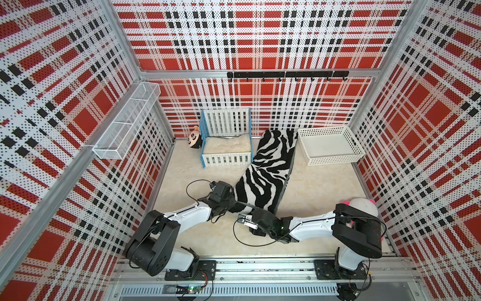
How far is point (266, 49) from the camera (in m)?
0.847
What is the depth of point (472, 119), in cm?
55.5
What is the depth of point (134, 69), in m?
0.875
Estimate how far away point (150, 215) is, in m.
0.470
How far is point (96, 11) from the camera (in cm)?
68.2
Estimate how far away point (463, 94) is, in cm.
57.8
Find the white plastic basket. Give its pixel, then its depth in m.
(342, 148), 1.182 m
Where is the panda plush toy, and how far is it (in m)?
(194, 140), 1.112 m
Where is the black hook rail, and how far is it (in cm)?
(329, 74), 89.9 cm
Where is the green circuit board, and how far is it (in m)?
(180, 289), 0.735 m
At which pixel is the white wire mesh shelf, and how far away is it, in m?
(130, 124), 0.710 m
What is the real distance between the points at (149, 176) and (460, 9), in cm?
143.6
